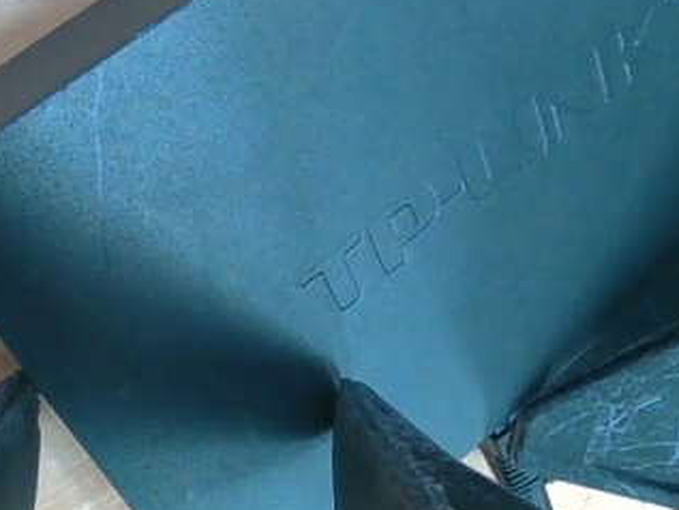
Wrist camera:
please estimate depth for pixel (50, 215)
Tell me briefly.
From the viewpoint of this photo, pixel (50, 215) is 4.5 inches away.
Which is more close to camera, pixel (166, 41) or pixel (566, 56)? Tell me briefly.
Between pixel (166, 41) and pixel (566, 56), the one more in the foreground is pixel (166, 41).
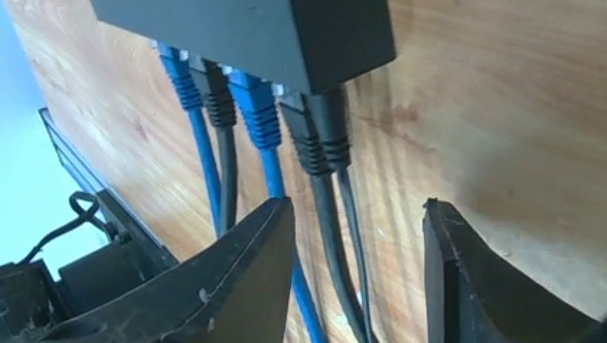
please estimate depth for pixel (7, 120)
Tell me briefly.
From the viewpoint of this photo, pixel (7, 120) is 28.9 inches away.
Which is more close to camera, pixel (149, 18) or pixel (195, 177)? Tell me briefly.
Between pixel (149, 18) and pixel (195, 177), the one more in the foreground is pixel (149, 18).
